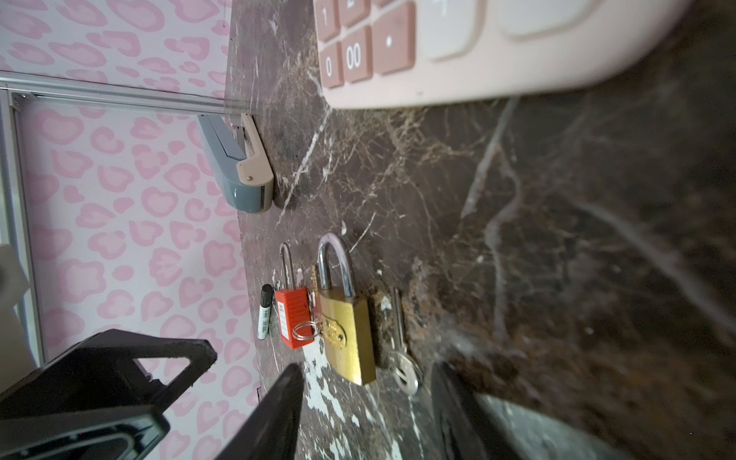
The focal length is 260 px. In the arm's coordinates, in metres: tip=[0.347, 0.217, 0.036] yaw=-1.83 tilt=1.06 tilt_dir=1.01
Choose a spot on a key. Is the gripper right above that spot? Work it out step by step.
Key: pixel (407, 372)
Spot straight below the gripper: (417, 353)
Gap right in the picture ≈ -0.005 m
Gap up in the picture ≈ -0.012 m
Picture right, in the arm's axes = (cos(yaw), sin(yaw)) = (cos(-1.83), sin(-1.83)) = (-0.256, -0.967)
Picture up, in the arm's axes = (-sin(yaw), cos(yaw)) = (0.967, -0.256)
Move = gap right × picture right + gap up × picture up = -0.005 × (-0.256, -0.967) + (-0.012) × (0.967, -0.256) = (-0.010, 0.008) m
Target = tip + move = (0.347, 0.217) + (-0.010, 0.008) = (0.337, 0.225) m
Length of the move = √((-0.010)² + 0.008²) = 0.013 m
Lined up (within 0.02 m)? 0.013 < 0.02, so yes
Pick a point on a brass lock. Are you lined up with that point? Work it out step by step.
Brass lock: pixel (346, 326)
Spot straight below the gripper: (417, 353)
Gap right in the picture ≈ -0.036 m
Gap up in the picture ≈ -0.002 m
Picture right, in the arm's axes = (cos(yaw), sin(yaw)) = (cos(-1.83), sin(-1.83)) = (-0.256, -0.967)
Picture up, in the arm's axes = (-sin(yaw), cos(yaw)) = (0.967, -0.256)
Move = gap right × picture right + gap up × picture up = -0.036 × (-0.256, -0.967) + (-0.002) × (0.967, -0.256) = (0.007, 0.035) m
Target = tip + move = (0.347, 0.217) + (0.007, 0.035) = (0.354, 0.252) m
Length of the move = √(0.007² + 0.035²) = 0.036 m
Lined up (within 0.02 m)? 0.036 ≥ 0.02, so no
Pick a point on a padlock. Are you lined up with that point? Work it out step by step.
Padlock: pixel (292, 302)
Spot straight below the gripper: (417, 353)
Gap right in the picture ≈ -0.139 m
Gap up in the picture ≈ -0.034 m, ignoring height (the point only appears above the landing spot because of the viewpoint)
Picture right, in the arm's axes = (cos(yaw), sin(yaw)) = (cos(-1.83), sin(-1.83)) = (-0.256, -0.967)
Picture up, in the arm's axes = (-sin(yaw), cos(yaw)) = (0.967, -0.256)
Move = gap right × picture right + gap up × picture up = -0.139 × (-0.256, -0.967) + (-0.034) × (0.967, -0.256) = (0.003, 0.143) m
Target = tip + move = (0.347, 0.217) + (0.003, 0.143) = (0.350, 0.360) m
Length of the move = √(0.003² + 0.143²) = 0.143 m
Lined up (within 0.02 m)? 0.143 ≥ 0.02, so no
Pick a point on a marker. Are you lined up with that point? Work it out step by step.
Marker: pixel (266, 291)
Spot straight below the gripper: (417, 353)
Gap right in the picture ≈ -0.288 m
Gap up in the picture ≈ -0.081 m, ignoring height (the point only appears above the landing spot because of the viewpoint)
Picture right, in the arm's axes = (cos(yaw), sin(yaw)) = (cos(-1.83), sin(-1.83)) = (-0.256, -0.967)
Picture up, in the arm's axes = (-sin(yaw), cos(yaw)) = (0.967, -0.256)
Move = gap right × picture right + gap up × picture up = -0.288 × (-0.256, -0.967) + (-0.081) × (0.967, -0.256) = (-0.005, 0.299) m
Target = tip + move = (0.347, 0.217) + (-0.005, 0.299) = (0.342, 0.516) m
Length of the move = √((-0.005)² + 0.299²) = 0.299 m
Lined up (within 0.02 m)? 0.299 ≥ 0.02, so no
